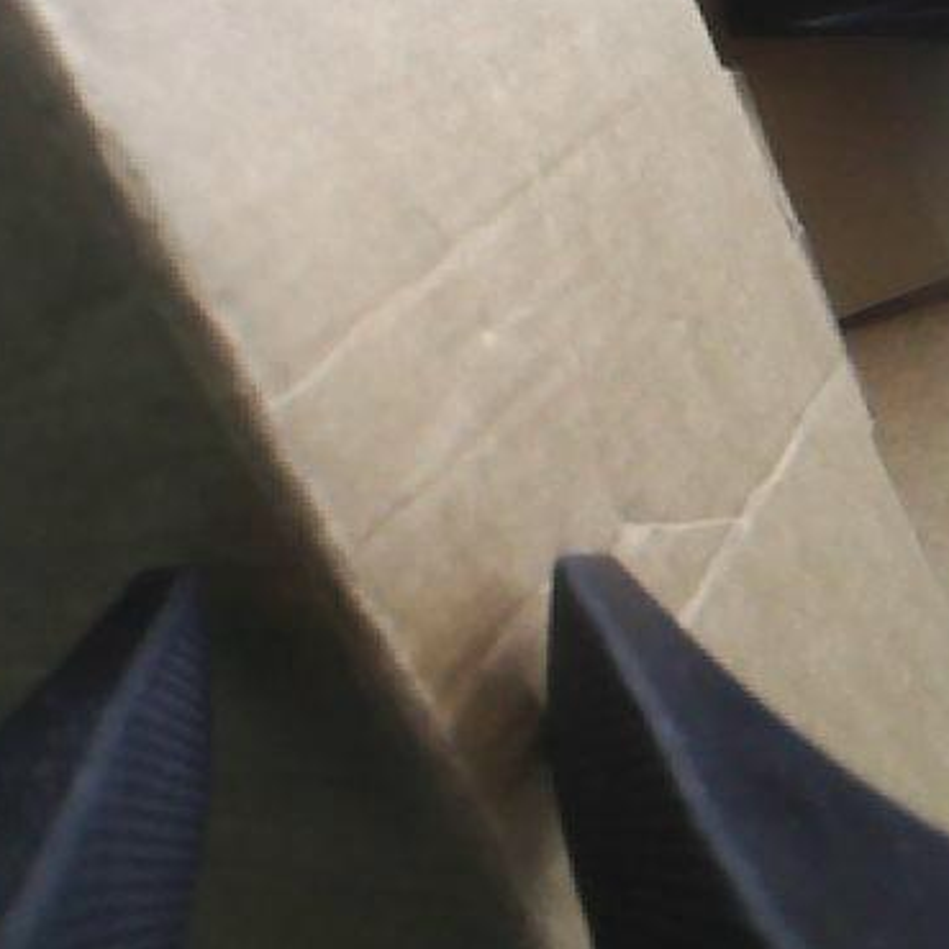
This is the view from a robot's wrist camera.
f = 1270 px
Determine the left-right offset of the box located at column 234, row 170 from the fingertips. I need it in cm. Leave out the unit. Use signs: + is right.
-1.3
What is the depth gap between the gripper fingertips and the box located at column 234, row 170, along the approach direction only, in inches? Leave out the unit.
0.5
